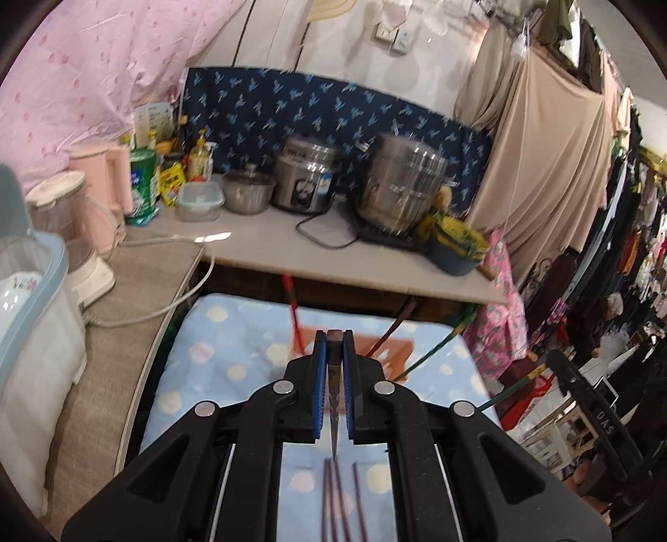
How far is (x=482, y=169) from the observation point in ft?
3.417

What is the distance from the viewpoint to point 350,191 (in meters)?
1.180

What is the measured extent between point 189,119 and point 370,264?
995mm

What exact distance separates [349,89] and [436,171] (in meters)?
0.514

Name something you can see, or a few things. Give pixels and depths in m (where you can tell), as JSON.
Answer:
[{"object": "pink holder", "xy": [396, 348], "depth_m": 0.391}, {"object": "table", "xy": [234, 346], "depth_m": 0.449}, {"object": "dark brown chopstick", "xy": [334, 388]}]

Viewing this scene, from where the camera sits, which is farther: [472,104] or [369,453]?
[472,104]

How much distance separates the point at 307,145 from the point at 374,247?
414mm

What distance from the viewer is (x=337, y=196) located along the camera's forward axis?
118.2 cm

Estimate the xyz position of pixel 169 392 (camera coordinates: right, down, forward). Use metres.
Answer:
(-0.273, 0.204, 0.325)

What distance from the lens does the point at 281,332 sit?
512 mm

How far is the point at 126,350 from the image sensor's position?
11.55 inches

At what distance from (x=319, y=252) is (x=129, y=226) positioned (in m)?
0.572

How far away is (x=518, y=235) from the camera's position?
1150mm

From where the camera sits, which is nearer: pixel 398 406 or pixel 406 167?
pixel 398 406

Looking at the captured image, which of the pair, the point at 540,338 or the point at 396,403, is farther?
the point at 540,338

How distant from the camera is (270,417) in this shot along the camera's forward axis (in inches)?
2.49

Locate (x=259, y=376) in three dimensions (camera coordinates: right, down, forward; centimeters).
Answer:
(-13.4, 18.9, 41.5)

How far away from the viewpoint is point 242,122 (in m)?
0.921
